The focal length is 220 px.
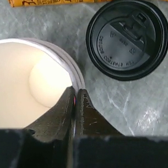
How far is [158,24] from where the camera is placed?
0.779 ft

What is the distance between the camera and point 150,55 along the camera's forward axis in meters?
0.255

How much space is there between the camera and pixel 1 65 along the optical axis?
0.583 feet

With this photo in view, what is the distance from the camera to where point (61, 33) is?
0.282m

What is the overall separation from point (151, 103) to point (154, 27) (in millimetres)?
102

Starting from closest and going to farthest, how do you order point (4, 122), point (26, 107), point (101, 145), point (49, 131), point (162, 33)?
point (101, 145)
point (49, 131)
point (4, 122)
point (26, 107)
point (162, 33)

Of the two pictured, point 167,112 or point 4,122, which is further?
point 167,112

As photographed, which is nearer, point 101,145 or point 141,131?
point 101,145

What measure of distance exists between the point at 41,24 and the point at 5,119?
0.479 feet

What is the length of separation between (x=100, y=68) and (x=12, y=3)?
0.427ft

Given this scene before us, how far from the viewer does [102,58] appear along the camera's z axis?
253 millimetres

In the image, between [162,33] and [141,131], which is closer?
[162,33]

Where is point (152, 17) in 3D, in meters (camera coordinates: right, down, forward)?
(0.077, -0.075, 0.238)

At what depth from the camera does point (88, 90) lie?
0.292 metres

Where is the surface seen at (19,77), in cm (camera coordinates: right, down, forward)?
(-6.1, -0.6, 20.5)

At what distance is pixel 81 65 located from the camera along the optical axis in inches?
11.31

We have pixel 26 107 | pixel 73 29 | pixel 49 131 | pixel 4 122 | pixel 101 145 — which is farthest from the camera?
pixel 73 29

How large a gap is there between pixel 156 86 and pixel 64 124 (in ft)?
0.730

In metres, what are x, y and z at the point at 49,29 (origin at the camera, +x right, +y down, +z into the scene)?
(-0.046, -0.072, 0.283)

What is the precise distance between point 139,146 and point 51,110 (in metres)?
0.073

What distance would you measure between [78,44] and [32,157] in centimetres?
24.9

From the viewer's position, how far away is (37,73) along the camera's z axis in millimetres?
219

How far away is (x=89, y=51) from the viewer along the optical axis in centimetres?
24.3
